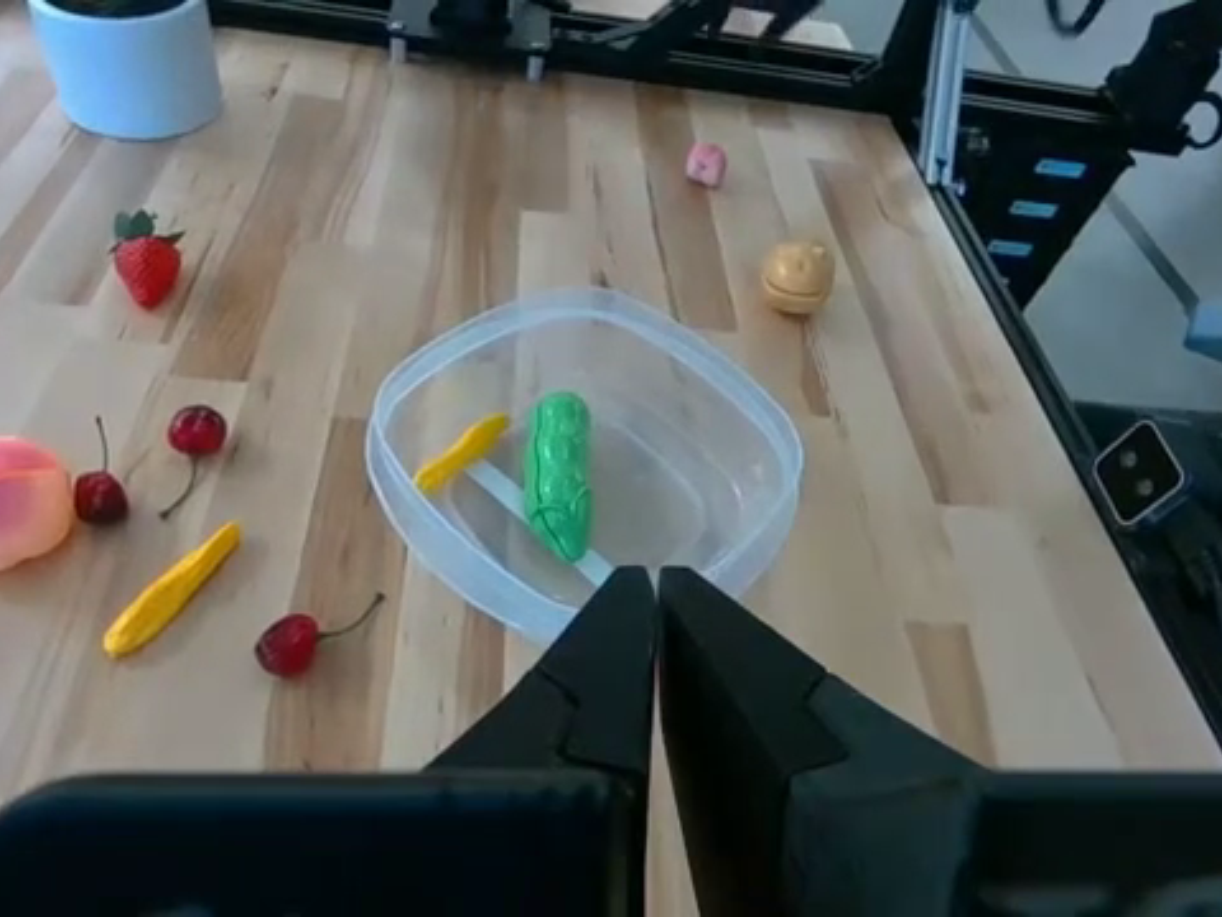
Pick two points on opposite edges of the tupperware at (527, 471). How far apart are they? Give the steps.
Physical size ≈ 21.1 cm
Endpoints: (383, 509), (778, 408)
Apparent size = sqrt((778 - 383)^2 + (509 - 408)^2) = 408 px
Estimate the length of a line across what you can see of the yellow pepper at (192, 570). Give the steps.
Physical size ≈ 6.8 cm
Endpoints: (111, 652), (239, 524)
Apparent size = sqrt((239 - 111)^2 + (652 - 524)^2) = 181 px
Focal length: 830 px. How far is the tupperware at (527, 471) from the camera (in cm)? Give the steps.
Depth = focal length * physical size / apparent size = 830 * 21.1 / 408 = 42.9 cm
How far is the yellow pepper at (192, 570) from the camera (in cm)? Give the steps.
Depth = focal length * physical size / apparent size = 830 * 6.8 / 181 = 31.2 cm
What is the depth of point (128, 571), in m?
0.339
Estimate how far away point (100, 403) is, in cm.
39.0
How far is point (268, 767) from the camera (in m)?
0.299
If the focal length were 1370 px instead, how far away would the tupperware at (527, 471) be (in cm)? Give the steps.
Depth = focal length * physical size / apparent size = 1370 * 21.1 / 408 = 70.9 cm
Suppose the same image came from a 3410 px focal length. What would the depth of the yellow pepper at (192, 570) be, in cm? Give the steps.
Depth = focal length * physical size / apparent size = 3410 * 6.8 / 181 = 128.1 cm
